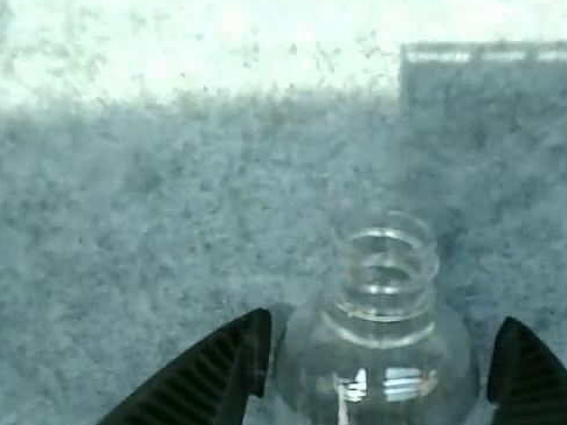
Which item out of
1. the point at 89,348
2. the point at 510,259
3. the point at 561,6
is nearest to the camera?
the point at 561,6

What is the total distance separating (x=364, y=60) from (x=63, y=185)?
69 millimetres

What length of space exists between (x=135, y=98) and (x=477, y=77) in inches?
2.60

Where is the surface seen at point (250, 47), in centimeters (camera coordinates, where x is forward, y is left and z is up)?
(9.9, 0.6, 3.1)

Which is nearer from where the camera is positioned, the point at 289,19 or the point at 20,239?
the point at 289,19

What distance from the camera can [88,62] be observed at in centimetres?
10.4

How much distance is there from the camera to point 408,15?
9.4cm

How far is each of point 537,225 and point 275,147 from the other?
5.8 centimetres

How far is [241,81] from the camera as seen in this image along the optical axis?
10.3 centimetres

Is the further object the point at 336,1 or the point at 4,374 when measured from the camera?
the point at 4,374

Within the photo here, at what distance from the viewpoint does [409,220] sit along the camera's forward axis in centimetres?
11.1

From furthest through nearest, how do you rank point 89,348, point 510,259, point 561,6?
1. point 89,348
2. point 510,259
3. point 561,6

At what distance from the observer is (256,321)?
116 mm

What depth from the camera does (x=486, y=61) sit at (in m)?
0.096

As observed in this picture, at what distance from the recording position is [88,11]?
0.328ft

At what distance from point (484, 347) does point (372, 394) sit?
39mm

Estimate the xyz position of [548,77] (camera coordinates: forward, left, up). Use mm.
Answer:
(96, -49, 25)

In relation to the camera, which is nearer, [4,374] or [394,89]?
[394,89]

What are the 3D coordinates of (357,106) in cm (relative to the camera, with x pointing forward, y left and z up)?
(10.2, -1.4, 2.1)

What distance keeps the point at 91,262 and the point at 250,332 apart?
4.2 cm

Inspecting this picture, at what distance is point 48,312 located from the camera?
0.134 metres

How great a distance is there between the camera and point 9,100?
10.9 centimetres
